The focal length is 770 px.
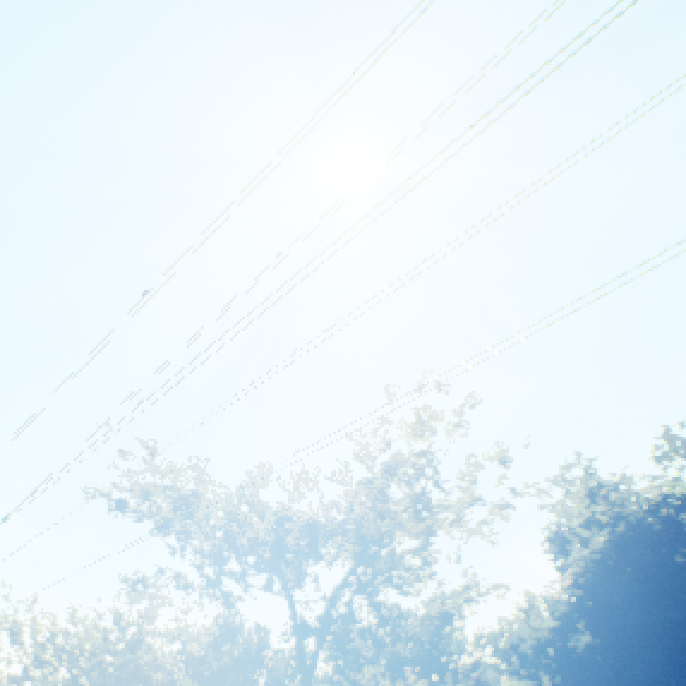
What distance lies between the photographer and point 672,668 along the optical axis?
156 feet

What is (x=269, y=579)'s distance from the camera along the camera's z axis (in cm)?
3830

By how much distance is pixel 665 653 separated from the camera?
141 feet

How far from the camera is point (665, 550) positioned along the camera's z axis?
47107 millimetres

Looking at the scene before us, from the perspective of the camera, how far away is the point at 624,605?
42.9m

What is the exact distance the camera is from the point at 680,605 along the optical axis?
1723 inches

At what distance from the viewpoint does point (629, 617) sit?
42130 mm

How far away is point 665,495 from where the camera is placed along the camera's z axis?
49.1 meters

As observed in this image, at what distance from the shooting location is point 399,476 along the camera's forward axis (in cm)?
3398
